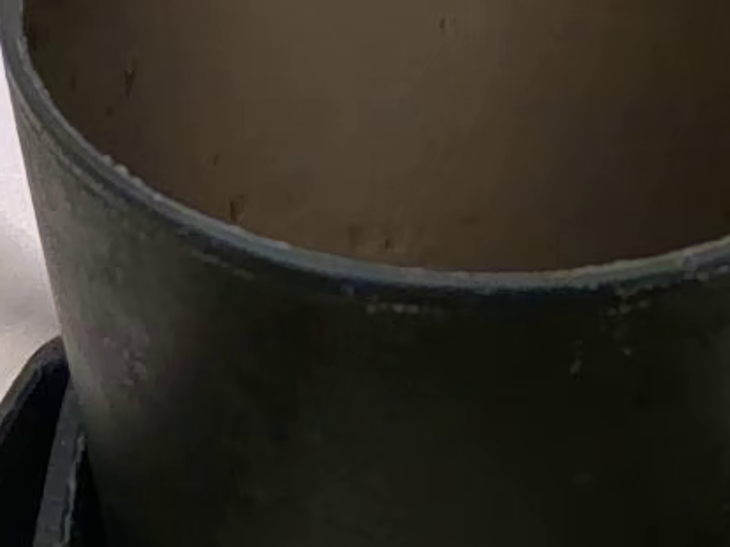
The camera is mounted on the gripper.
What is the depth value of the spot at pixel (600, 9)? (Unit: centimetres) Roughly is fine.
13 cm
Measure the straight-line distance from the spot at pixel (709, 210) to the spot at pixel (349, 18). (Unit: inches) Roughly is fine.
2 in
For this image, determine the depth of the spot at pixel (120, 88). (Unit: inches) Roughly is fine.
5 in
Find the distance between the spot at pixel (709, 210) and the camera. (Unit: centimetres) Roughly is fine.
13 cm
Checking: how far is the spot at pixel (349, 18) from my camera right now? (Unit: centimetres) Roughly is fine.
14 cm
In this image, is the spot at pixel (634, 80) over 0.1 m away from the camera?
yes
